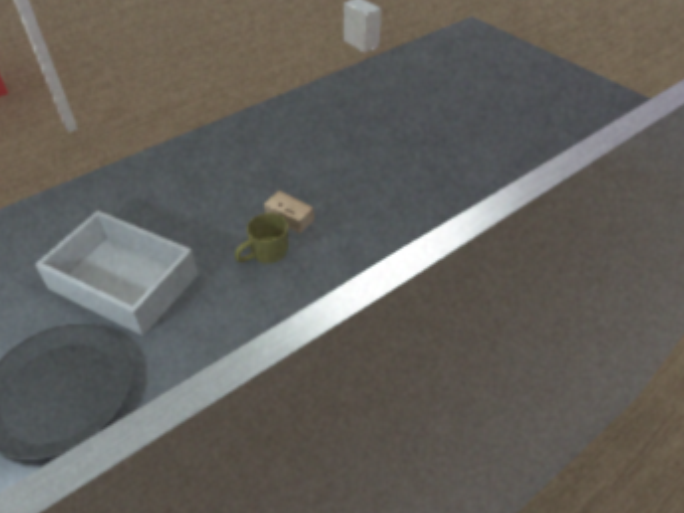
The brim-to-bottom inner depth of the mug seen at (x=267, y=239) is 0.056 metres.
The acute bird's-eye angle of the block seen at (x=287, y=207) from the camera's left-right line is 35°.
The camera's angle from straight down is 42°.
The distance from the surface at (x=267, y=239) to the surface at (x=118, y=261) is 0.269 metres.
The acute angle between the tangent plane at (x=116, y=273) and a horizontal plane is 0°.
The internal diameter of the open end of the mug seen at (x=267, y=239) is 0.068 metres.
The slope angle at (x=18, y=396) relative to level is 0°.
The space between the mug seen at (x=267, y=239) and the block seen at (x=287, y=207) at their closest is 0.030 metres.
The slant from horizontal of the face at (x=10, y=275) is 0°.
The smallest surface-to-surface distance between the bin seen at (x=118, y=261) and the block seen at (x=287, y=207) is 0.183 metres.
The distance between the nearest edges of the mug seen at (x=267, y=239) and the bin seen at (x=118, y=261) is 0.068 metres.
